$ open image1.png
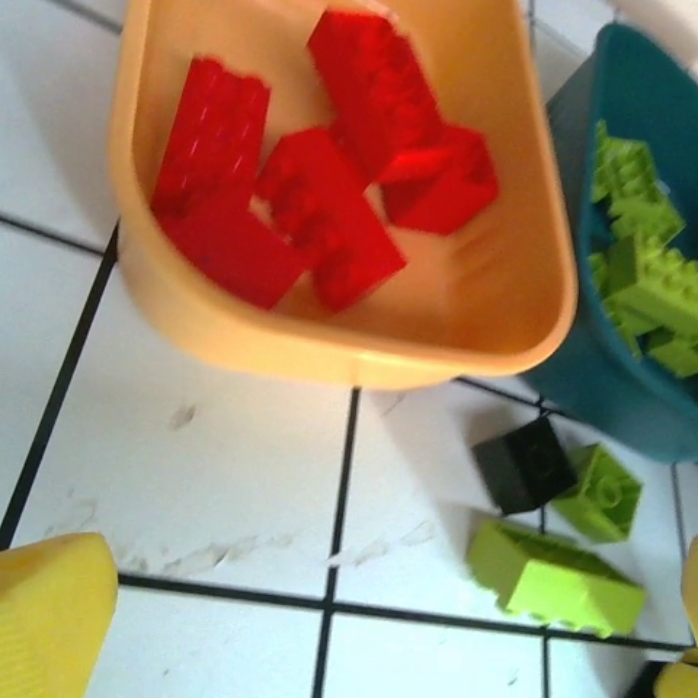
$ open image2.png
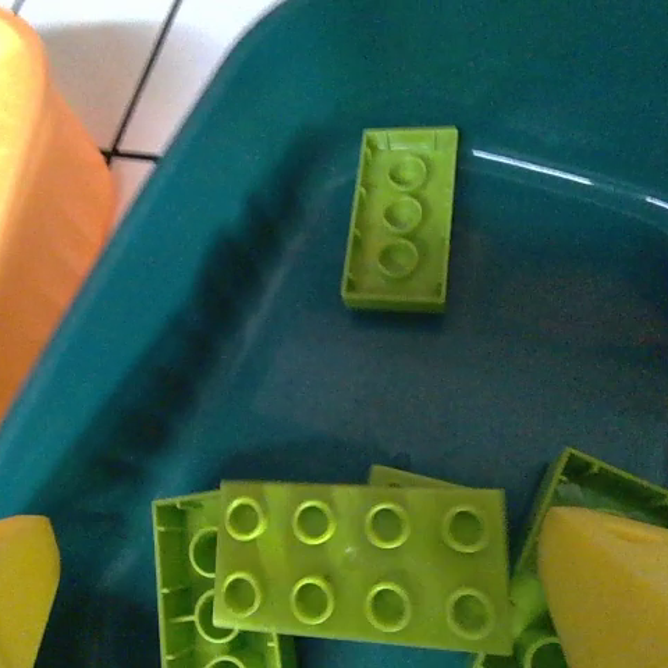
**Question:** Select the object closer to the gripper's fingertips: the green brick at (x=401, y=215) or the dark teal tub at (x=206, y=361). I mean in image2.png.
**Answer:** The dark teal tub.

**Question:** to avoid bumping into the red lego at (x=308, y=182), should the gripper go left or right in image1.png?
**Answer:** Right.

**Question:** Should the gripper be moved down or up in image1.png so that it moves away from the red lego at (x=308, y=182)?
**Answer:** Down.

